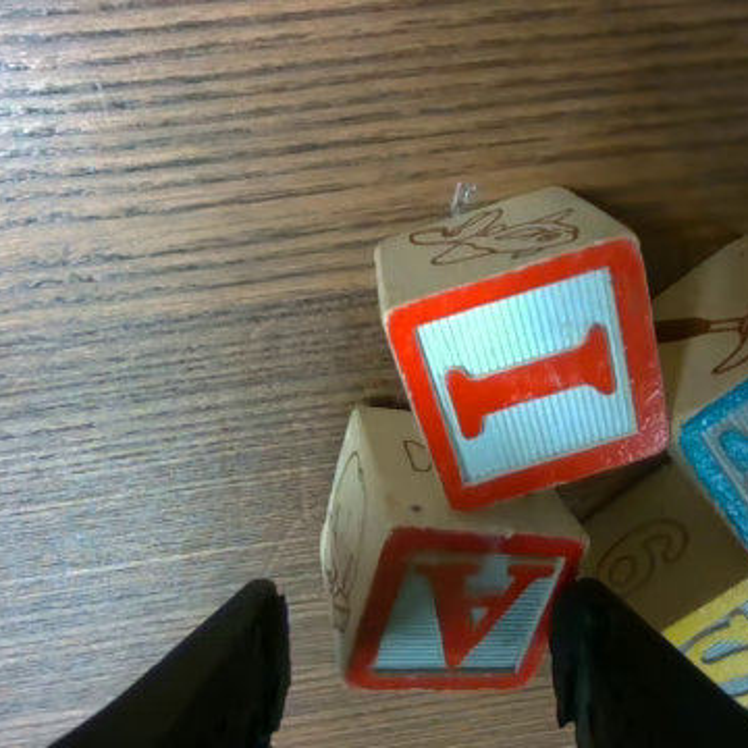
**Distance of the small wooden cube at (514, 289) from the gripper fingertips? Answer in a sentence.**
Distance from the claw tips to the small wooden cube at (514, 289) is estimated at 0.049m.

